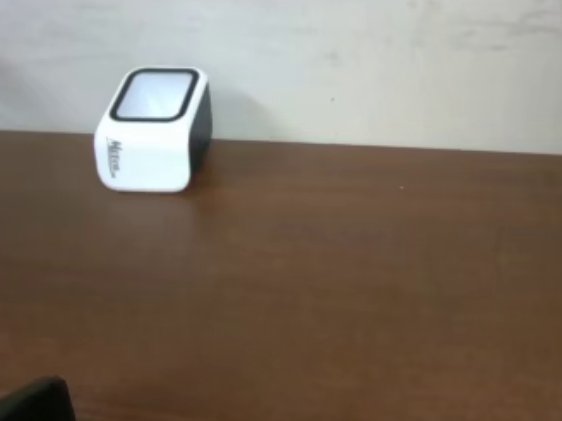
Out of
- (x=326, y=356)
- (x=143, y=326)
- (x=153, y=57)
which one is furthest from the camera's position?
(x=153, y=57)

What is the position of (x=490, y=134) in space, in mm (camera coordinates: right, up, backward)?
(234, 85, -595)

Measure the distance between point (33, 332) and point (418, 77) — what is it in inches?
16.89

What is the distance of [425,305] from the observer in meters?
0.376

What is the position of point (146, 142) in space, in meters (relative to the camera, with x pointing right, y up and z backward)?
(-0.121, 0.062, -0.524)

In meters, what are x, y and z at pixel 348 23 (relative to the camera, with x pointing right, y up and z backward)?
(0.071, 0.195, -0.572)

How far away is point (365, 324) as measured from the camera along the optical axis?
0.365 meters

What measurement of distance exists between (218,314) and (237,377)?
2.43 inches

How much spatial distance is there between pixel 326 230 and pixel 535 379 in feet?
0.692

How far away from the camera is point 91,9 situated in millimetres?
625

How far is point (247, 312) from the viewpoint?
385mm

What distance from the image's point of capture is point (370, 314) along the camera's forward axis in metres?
0.373

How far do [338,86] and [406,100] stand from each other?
3.02 inches

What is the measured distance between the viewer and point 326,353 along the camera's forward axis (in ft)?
1.129

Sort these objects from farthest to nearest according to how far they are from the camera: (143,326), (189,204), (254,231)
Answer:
(189,204), (254,231), (143,326)

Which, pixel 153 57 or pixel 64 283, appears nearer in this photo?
pixel 64 283

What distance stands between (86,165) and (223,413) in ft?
1.264

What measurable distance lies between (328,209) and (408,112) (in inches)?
7.03

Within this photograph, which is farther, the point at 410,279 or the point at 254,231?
the point at 254,231

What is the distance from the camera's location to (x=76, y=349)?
0.365m

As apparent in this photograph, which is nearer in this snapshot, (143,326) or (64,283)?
(143,326)

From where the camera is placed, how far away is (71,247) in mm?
472

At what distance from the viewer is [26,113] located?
27.89 inches
